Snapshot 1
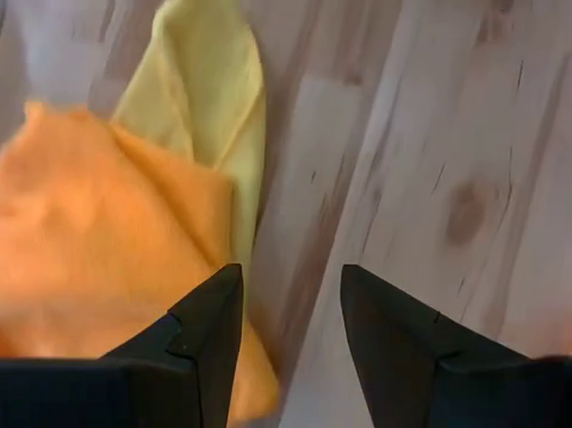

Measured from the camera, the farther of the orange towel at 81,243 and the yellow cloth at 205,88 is the yellow cloth.
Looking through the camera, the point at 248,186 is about 22.5 cm away.
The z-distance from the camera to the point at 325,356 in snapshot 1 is 22.6 cm.
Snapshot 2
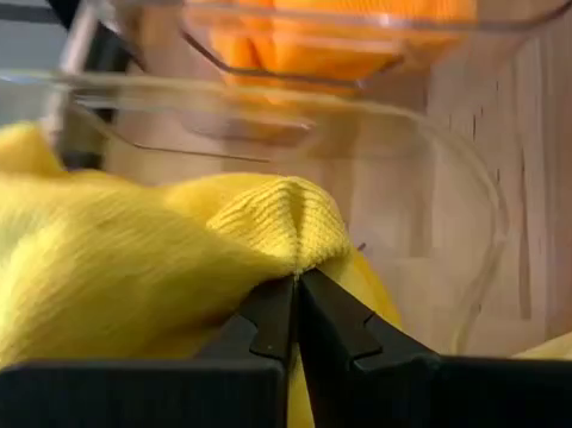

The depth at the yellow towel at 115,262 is 8.0 cm.
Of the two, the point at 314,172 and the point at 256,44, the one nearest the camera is the point at 256,44.
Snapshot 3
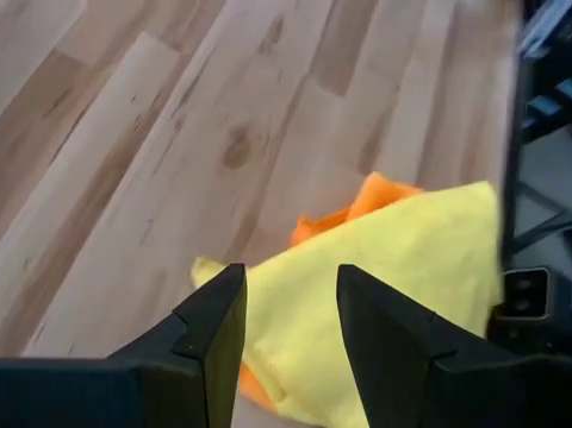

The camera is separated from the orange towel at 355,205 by 30.5 cm.
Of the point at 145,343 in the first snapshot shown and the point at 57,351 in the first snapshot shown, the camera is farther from the point at 57,351 in the first snapshot shown.
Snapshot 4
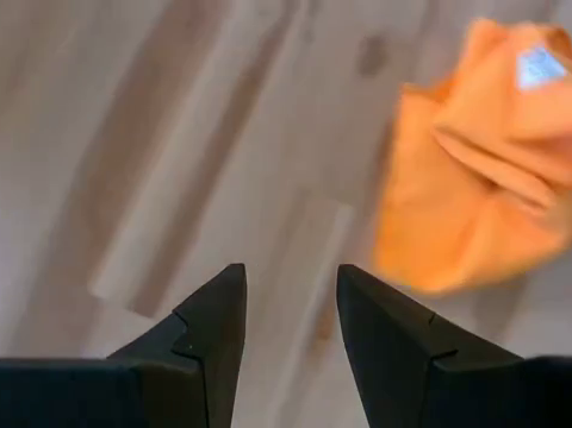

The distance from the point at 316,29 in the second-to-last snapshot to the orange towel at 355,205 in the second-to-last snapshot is 18.6 cm.
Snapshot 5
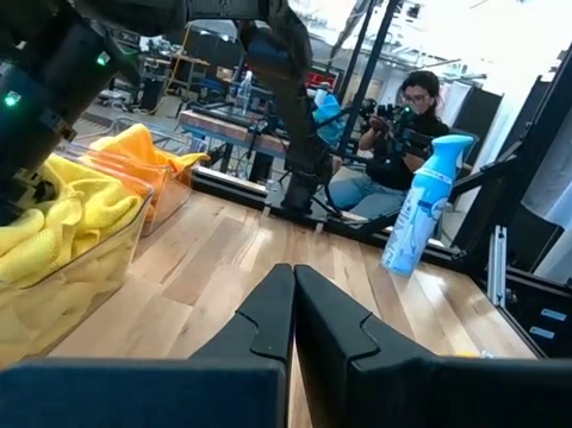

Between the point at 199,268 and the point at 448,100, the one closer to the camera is the point at 199,268.
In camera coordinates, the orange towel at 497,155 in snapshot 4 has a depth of 22.9 cm.
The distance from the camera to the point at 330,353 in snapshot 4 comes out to 24.0 cm.
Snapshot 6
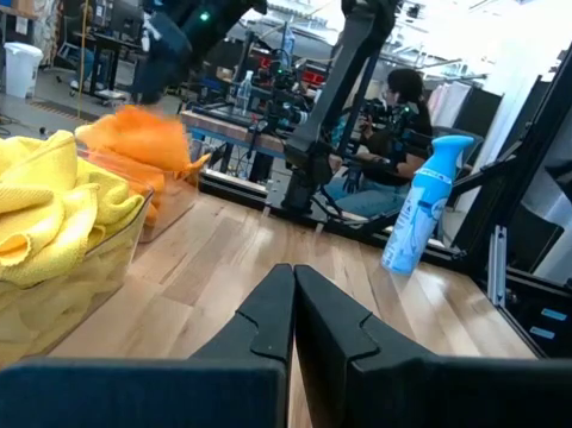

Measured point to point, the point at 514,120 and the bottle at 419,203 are 409.1 cm apart.
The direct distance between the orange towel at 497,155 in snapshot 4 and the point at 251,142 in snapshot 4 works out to 14.9 cm.
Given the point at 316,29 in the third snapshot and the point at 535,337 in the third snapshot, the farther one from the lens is the point at 316,29 in the third snapshot.
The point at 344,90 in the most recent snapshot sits 70.5 cm from the camera.
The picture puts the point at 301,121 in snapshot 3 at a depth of 33.5 cm.
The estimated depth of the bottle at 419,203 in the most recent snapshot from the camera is 63.6 cm.
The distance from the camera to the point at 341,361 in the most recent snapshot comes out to 6.5 cm.
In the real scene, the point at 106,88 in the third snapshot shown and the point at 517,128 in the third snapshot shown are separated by 42.3 cm, point to point.
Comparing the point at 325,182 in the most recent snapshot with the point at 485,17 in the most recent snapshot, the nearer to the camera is the point at 325,182 in the most recent snapshot.
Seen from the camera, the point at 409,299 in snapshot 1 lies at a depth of 8.4 cm.
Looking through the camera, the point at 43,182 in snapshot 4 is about 23.5 cm away.
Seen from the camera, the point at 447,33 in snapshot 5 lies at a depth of 401.4 cm.
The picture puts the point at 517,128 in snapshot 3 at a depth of 44.3 cm.
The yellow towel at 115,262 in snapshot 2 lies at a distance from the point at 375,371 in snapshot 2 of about 5.6 cm.
